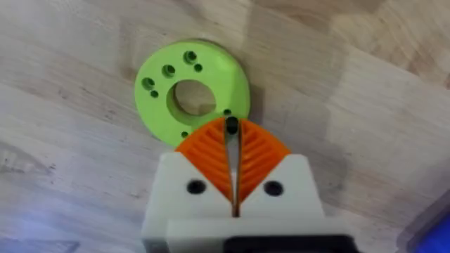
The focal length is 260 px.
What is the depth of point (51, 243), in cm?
30.8
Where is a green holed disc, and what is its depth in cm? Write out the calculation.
Position in the image: (191, 60)
Endpoints: (138, 109), (241, 68)
Apparent span = √((241 − 138)² + (109 − 68)²) = 111 px
True span ≈ 8.8 cm
Distance = focal length × true span ÷ apparent span = 260 × 8.8 ÷ 111 = 20.6 cm
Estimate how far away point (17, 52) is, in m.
0.212
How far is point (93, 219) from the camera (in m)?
0.287
